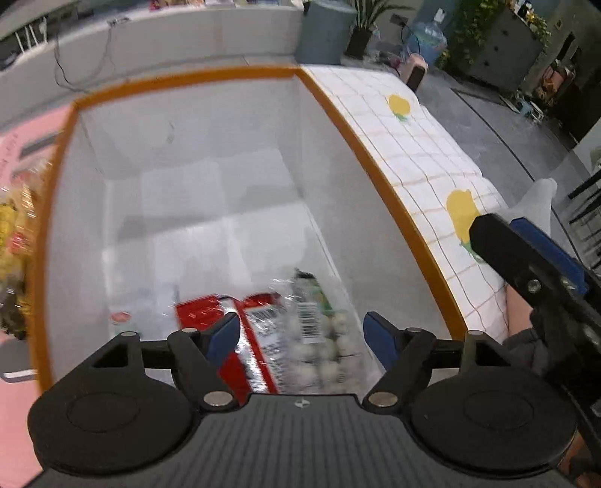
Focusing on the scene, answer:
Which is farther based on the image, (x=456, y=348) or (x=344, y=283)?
(x=344, y=283)

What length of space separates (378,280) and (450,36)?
2709 mm

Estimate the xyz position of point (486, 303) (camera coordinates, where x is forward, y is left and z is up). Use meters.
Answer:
(0.270, -0.215, -0.056)

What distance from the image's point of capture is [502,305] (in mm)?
272

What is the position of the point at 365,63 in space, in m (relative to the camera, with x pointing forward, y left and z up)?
(1.493, -0.421, 1.260)

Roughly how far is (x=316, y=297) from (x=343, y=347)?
1.62 inches

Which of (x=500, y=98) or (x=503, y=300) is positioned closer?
(x=503, y=300)

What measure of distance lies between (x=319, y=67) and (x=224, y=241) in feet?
1.42

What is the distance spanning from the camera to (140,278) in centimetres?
21.6

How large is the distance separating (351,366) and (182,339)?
0.14 m

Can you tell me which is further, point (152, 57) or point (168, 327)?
point (152, 57)

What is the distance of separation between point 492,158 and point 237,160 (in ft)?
5.47

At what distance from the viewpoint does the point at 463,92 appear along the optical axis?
177.4cm

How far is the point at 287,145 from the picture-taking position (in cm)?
27.9

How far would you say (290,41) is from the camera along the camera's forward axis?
1243 mm

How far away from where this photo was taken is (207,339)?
0.10m

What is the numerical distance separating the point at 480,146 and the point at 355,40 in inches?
40.50

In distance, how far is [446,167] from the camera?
39.1 centimetres

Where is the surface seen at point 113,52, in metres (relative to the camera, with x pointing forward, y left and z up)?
(0.857, 0.914, 0.985)

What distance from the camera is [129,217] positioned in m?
0.24

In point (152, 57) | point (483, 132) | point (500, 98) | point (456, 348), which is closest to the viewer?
point (456, 348)

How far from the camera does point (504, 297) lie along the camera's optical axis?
0.912ft

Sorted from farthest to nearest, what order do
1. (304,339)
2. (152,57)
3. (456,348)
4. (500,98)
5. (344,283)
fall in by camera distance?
(500,98) → (152,57) → (344,283) → (304,339) → (456,348)
